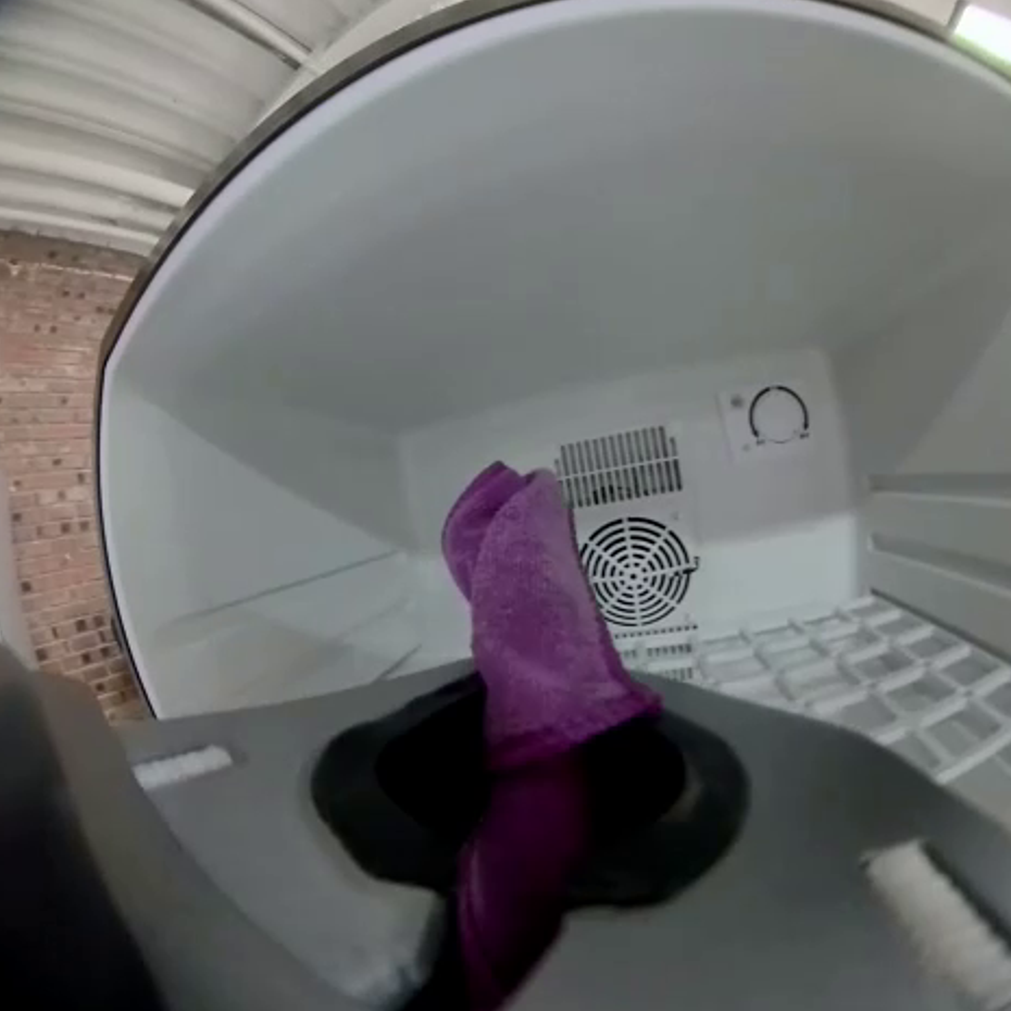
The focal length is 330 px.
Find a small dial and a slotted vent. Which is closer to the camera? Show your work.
Small dial: pixel (775, 414), depth ≈ 18.7 cm
Slotted vent: pixel (629, 464), depth ≈ 21.4 cm
Compare the depths: 18.7 < 21.4
Closer: small dial
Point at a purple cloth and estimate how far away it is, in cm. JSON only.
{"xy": [548, 662], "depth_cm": 8.0}
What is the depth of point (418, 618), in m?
0.253
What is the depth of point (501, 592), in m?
0.088
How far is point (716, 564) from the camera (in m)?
0.203
